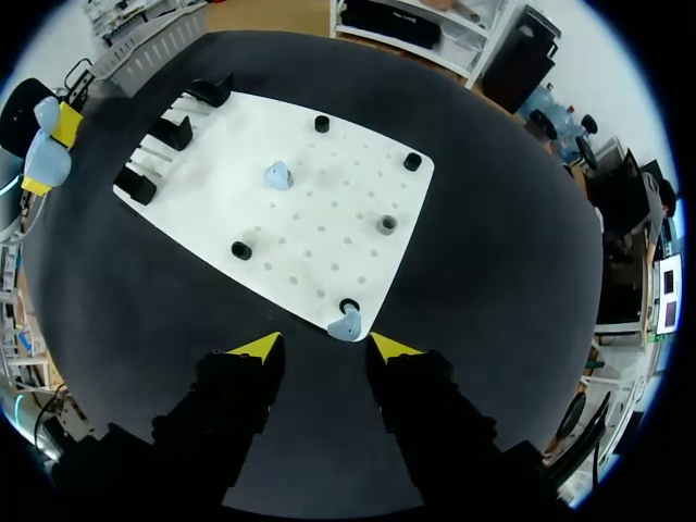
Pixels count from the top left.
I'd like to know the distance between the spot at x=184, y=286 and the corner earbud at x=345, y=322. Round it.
about 13 cm

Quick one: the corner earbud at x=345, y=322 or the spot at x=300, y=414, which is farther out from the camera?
the spot at x=300, y=414

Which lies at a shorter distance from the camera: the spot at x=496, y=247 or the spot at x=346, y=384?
the spot at x=346, y=384

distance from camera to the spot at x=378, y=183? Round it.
about 17 cm

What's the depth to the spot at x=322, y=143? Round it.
about 17 cm

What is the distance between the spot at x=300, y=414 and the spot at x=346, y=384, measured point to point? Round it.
about 4 cm

